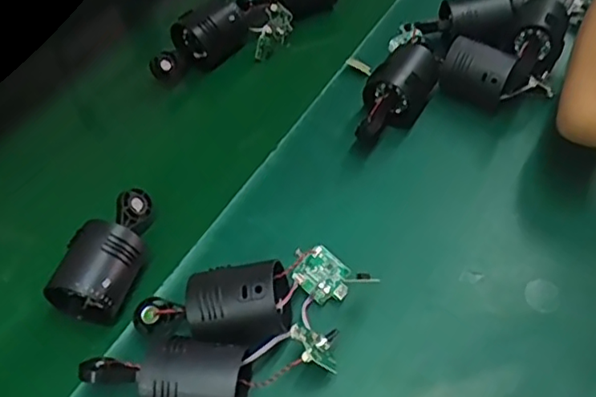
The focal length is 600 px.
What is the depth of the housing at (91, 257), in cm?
49.1
